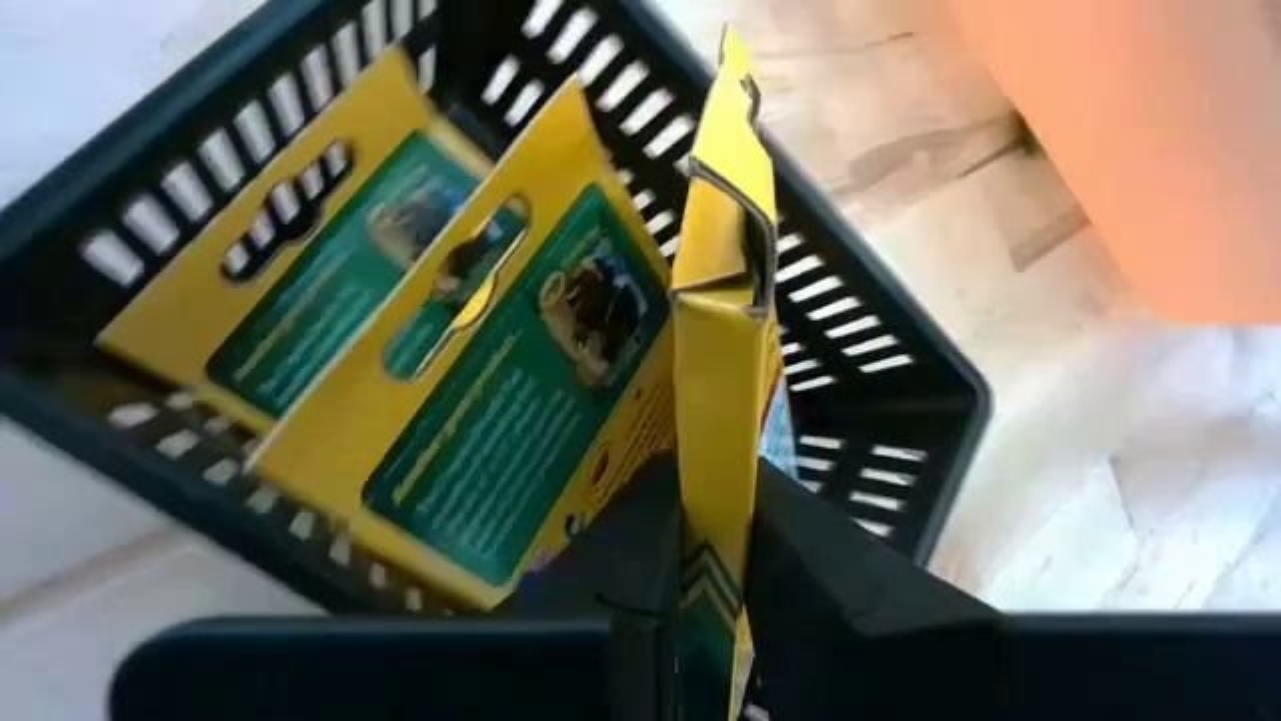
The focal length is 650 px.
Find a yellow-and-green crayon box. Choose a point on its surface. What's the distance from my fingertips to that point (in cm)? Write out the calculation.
Where the fingertips would meet: at (706, 480), depth: about 11.0 cm
Yellow-and-green crayon box: at (469, 457), depth: about 10.9 cm
Ahead = object depth - fingertip depth = 10.9 - 11.0 = -0.1 cm
Right of the fingertips: about -4.0 cm
Down from the fingertips: about -0.4 cm
Distance = sqrt(ahead^2 + right^2 + down^2) = sqrt((-0.1)^2 + (-4.0)^2 + (-0.4)^2) = 4.0 cm
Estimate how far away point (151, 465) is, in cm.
7.7
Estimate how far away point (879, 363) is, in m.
0.15
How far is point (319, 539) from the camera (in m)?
0.09
